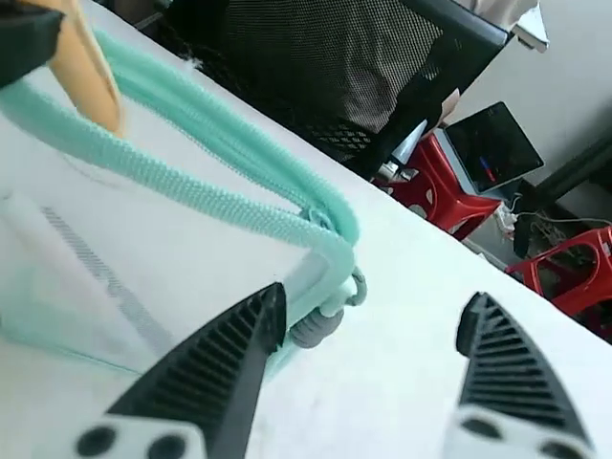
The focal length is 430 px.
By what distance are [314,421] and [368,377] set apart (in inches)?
2.67

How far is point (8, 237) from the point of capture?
28.1 cm

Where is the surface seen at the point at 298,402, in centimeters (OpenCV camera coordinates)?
(-1.3, 13.1, 33.0)

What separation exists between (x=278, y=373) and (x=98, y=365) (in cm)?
12.7

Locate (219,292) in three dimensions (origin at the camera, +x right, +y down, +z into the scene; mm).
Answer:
(-76, 49, 338)

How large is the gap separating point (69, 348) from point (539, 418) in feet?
0.891

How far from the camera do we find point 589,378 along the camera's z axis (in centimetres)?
54.2

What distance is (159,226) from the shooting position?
34.2 centimetres

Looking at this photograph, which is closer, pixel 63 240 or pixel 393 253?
pixel 63 240

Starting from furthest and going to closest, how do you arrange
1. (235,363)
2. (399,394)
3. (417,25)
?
(417,25), (399,394), (235,363)

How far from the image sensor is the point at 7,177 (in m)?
0.301

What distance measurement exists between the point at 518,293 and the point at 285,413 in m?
0.369

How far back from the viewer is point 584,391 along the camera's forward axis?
1.720 ft

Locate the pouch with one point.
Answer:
(221, 134)

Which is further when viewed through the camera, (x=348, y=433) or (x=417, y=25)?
(x=417, y=25)

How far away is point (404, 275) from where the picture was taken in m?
0.460

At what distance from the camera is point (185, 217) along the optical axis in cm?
35.9

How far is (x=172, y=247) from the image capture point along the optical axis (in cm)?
33.8
